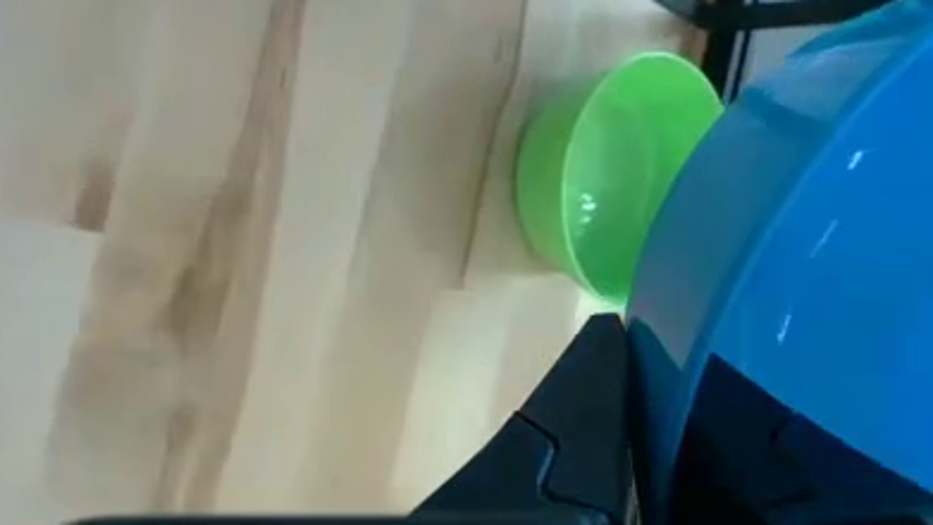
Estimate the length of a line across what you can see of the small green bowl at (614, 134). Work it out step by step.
Actual span ≈ 10.7 cm
Edges: (552, 262), (657, 53)
Apparent span = √((657 - 552)² + (262 - 53)²) = 234 px
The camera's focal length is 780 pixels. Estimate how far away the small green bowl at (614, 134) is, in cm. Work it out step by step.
Depth = focal length · actual span / apparent span = 780 · 10.7 / 234 = 35.7 cm
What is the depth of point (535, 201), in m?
0.342
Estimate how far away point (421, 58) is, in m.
0.317
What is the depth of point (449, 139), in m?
0.331
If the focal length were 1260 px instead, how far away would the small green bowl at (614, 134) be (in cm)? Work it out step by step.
Depth = focal length · actual span / apparent span = 1260 · 10.7 / 234 = 57.6 cm
